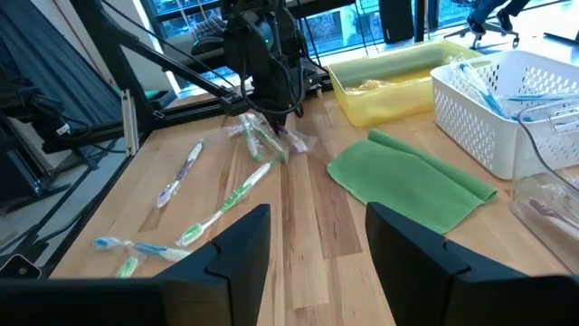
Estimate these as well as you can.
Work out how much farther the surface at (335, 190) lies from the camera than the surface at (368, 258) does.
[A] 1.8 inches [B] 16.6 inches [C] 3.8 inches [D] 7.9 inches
[C]
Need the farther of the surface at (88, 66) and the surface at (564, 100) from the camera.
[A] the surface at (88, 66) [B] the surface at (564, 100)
[A]
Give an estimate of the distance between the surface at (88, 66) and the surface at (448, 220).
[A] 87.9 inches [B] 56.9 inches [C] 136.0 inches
[C]
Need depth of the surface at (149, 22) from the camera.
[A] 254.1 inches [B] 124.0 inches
[B]
